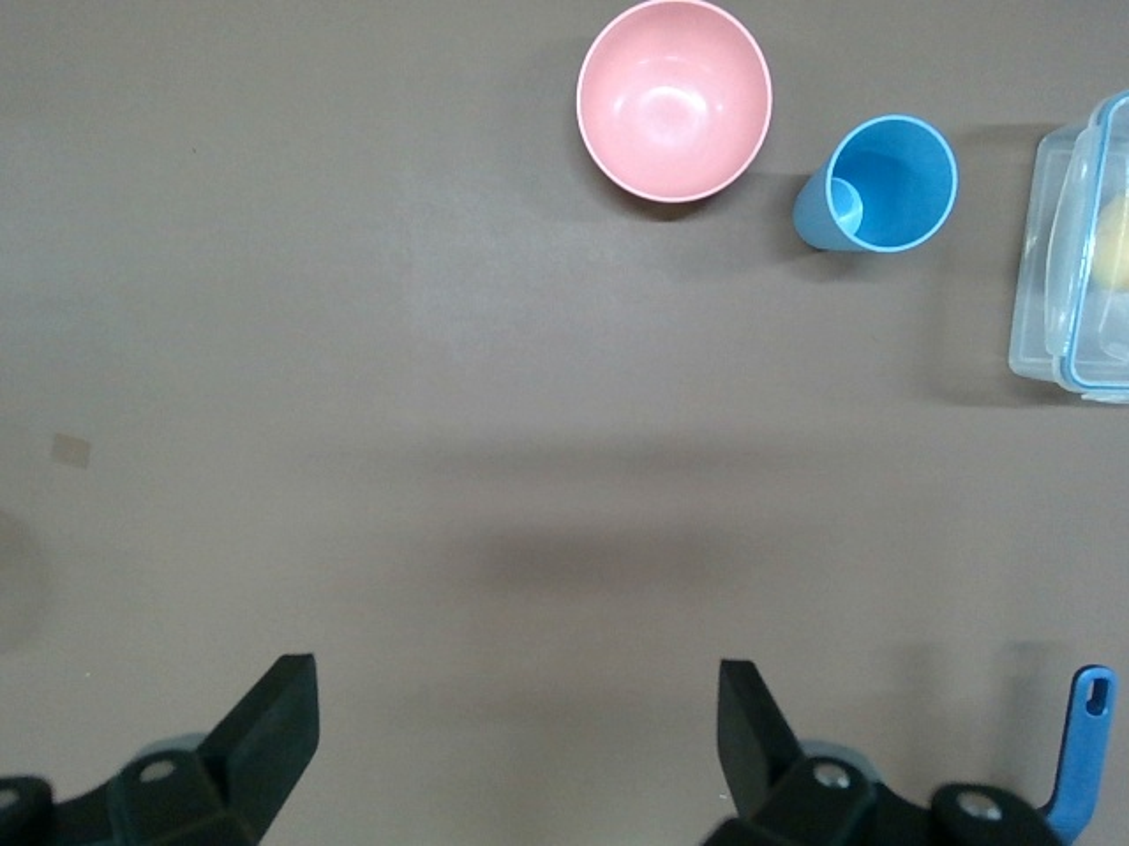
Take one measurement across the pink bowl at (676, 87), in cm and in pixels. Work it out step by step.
Actual size ≈ 13.3 cm
Opposite edges: (577, 101), (770, 101)
Size in pixels = 770 − 577 = 193 px
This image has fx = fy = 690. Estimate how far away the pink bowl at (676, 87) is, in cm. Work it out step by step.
Distance from the camera = focal length × actual size ÷ size in pixels = 690 × 13.3 ÷ 193 = 47.5 cm
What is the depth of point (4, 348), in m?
0.538
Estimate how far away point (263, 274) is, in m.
0.532
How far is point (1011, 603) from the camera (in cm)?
57.2
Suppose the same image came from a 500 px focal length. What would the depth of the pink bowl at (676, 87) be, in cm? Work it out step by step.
Distance from the camera = focal length × actual size ÷ size in pixels = 500 × 13.3 ÷ 193 = 34.5 cm
